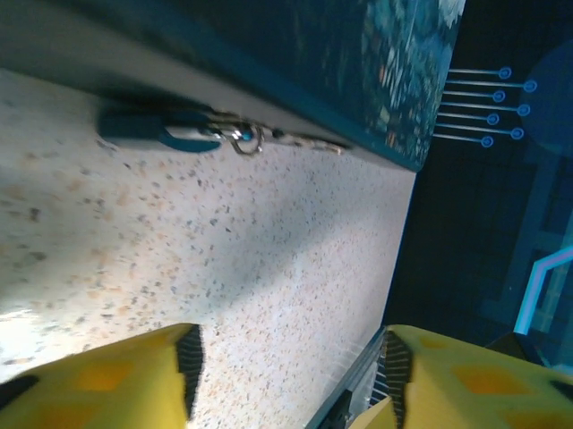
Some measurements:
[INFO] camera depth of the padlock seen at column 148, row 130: 9cm
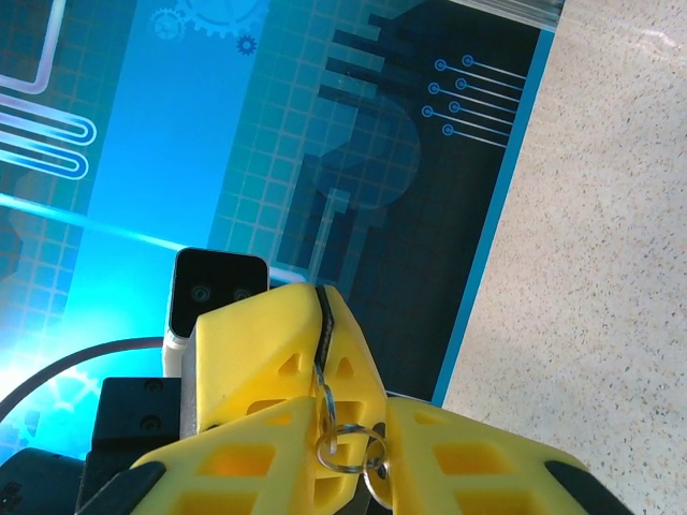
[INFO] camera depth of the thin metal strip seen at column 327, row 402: 9cm
